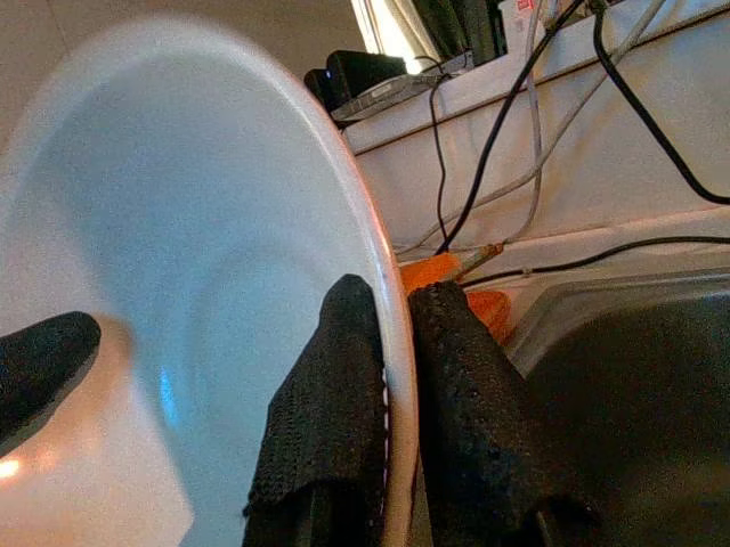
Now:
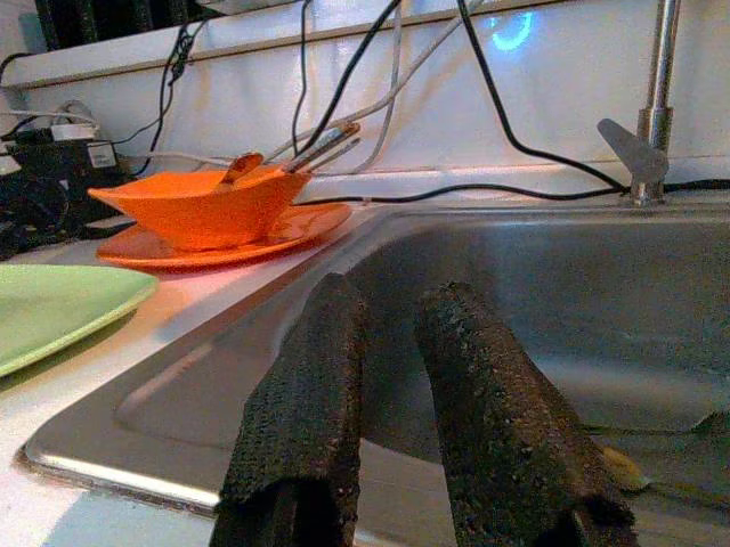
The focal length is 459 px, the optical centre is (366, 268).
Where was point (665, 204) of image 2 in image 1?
out of view
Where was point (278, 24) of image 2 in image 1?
[409, 116]
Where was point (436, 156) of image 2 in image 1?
[603, 213]
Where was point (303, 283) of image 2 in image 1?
hidden
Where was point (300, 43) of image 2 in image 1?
[433, 127]
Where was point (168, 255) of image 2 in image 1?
hidden
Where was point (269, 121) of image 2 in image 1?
[416, 205]
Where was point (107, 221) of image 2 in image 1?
hidden
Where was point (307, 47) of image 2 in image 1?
[441, 129]
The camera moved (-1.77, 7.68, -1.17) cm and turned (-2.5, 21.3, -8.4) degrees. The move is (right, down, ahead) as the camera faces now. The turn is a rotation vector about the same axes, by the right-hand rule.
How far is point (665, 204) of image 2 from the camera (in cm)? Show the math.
Same point in image 1: out of view, so can't triangulate
Depth ≈ 42.7 cm
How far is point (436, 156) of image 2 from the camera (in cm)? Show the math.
Same point in image 1: (603, 213)
Lens distortion: small
Without the rotation = (603, 213) rotated by (2.5, -21.3, 8.4) degrees = (421, 219)
Parallax in y = 219 − 156 = 63 px
Pixels from centre = 219 − 268 = -49 px
Depth = (focal length × move down − pixels from centre × move ahead) / parallax = (459 × 7.68 − (-49) × (-1.17)) / 63 = (3525.12 − 57.33) / 63 = 3467.79 / 63 = 55.0 cm
